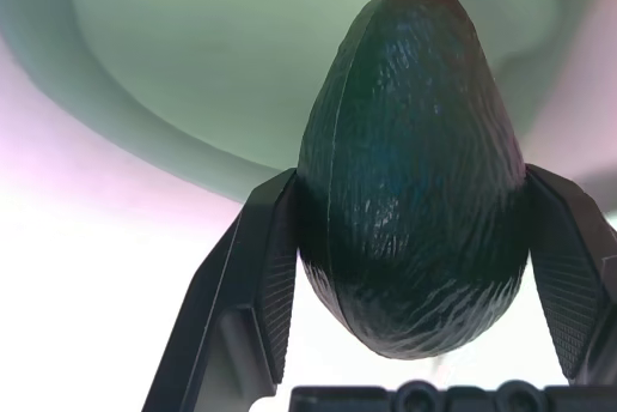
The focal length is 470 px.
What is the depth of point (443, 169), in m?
0.11
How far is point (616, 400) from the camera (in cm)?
6.5
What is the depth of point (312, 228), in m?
0.12
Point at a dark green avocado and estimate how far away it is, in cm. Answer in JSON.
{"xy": [410, 183], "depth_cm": 10.4}
